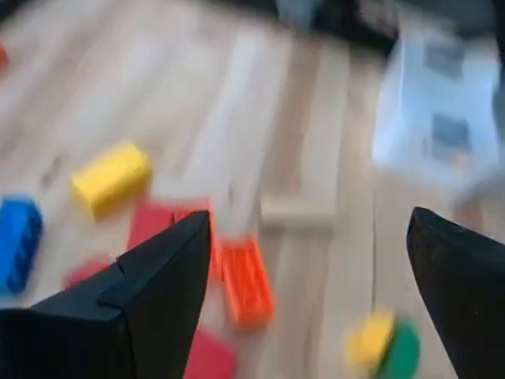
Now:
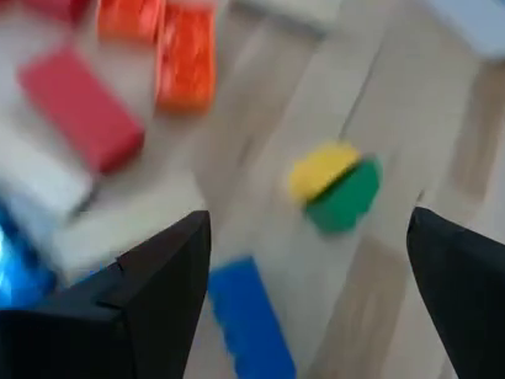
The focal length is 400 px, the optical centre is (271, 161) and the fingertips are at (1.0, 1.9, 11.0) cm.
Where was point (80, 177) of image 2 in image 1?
out of view
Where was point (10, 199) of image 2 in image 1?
out of view
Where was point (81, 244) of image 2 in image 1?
out of view
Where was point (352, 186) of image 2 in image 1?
[400, 351]
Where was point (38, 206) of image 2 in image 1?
out of view
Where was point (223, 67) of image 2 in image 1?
[272, 279]
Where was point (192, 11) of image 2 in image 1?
[242, 248]
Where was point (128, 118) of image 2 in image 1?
[222, 347]
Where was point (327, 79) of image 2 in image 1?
[346, 259]
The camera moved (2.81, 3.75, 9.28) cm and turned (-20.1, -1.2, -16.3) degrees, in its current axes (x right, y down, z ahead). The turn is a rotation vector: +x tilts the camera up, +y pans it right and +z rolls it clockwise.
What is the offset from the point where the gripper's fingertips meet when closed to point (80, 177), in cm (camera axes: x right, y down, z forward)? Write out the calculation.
Same point in image 1: out of view, so can't triangulate
Estimated depth: about 20.2 cm
Right of the camera = (x - centre x) * depth / focal length = (80 - 271) * 20.2 / 400 = -9.6 cm
Down from the camera = (y - centre y) * depth / focal length = (177 - 161) * 20.2 / 400 = 0.8 cm
Offset = (right, down, depth) - fingertips = (-9.6, 0.8, 20.2) - (1.0, 1.9, 11.0) = (-10.6, -1.1, 9.2) cm
Between the fingers? no
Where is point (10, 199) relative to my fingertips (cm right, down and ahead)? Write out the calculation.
Same point in image 1: out of view, so can't triangulate
Estimated depth: about 19.0 cm
Right of the camera = (x - centre x) * depth / focal length = (10 - 271) * 19.0 / 400 = -12.4 cm
Down from the camera = (y - centre y) * depth / focal length = (199 - 161) * 19.0 / 400 = 1.8 cm
Offset = (right, down, depth) - fingertips = (-12.4, 1.8, 19.0) - (1.0, 1.9, 11.0) = (-13.4, -0.1, 8.0) cm
Between the fingers? no
